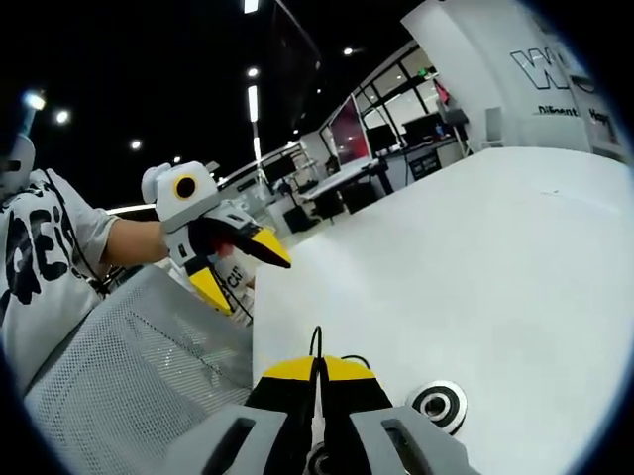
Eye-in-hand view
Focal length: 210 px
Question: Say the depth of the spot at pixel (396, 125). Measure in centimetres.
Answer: It's 324 cm away.

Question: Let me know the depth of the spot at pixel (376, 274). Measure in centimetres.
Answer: Roughly 28 cm from the viewpoint.

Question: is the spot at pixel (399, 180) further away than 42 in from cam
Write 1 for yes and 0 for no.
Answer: 1

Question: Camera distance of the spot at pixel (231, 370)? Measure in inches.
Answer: About 9 in.

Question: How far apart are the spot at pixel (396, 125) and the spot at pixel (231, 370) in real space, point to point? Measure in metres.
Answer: Approximately 4.24 m.

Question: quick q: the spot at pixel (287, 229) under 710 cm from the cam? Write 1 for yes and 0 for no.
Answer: 1

